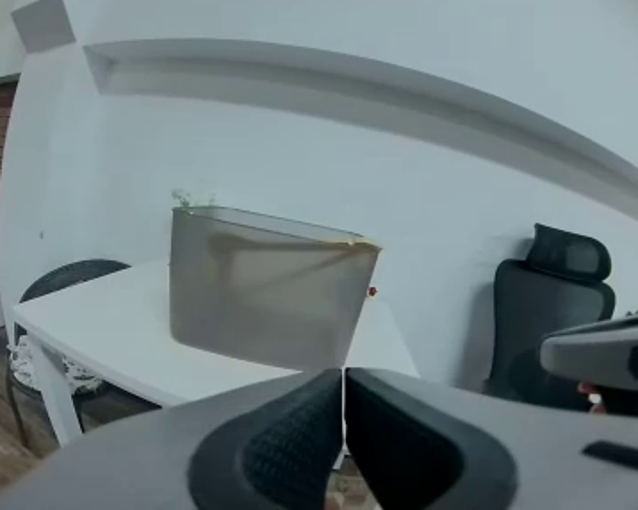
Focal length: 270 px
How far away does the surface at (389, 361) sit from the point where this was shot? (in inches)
21 inches from the camera.
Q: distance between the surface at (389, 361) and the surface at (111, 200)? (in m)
About 1.13 metres.
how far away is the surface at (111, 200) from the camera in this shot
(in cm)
92 centimetres, roughly.
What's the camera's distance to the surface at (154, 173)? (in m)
Estimated at 0.89 metres.
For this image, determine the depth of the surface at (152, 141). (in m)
Approximately 0.87 metres.
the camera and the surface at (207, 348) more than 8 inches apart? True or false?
true
